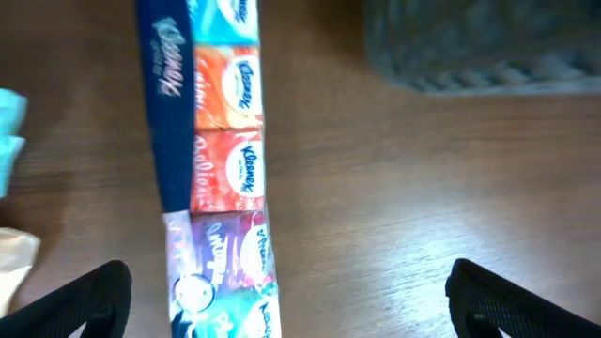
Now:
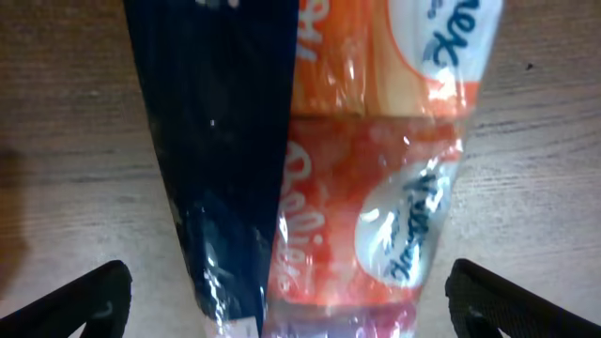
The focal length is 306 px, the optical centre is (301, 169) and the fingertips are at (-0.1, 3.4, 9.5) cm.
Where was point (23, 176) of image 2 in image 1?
[70, 184]
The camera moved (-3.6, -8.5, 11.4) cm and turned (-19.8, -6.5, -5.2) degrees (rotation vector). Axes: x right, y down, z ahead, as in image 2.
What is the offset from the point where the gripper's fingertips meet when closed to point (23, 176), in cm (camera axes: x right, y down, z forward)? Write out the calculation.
Same point in image 1: (70, 184)
Lens distortion: small
With the camera's turn undone = (70, 184) rotated by (19.8, 6.5, 5.2) degrees = (114, 59)
Parallax in y = 59 − 176 = -117 px
Pixels from centre = 59 − 169 = -110 px
Depth = (focal length × move down − pixels from centre × move ahead) / parallax = (306 × (-8.5) − (-110) × 11.4) / (-117) = (-2601 − (-1254)) / (-117) = -1347 / (-117) = 11.5 cm
Right of the camera ≈ -10.6 cm
Down from the camera ≈ 0.2 cm
Offset = (right, down, depth) − fingertips = (-10.6, 0.2, 11.5) − (-0.1, 3.4, 9.5) = (-10.5, -3.2, 2.0) cm
Would the fingertips close on that exact spot? no
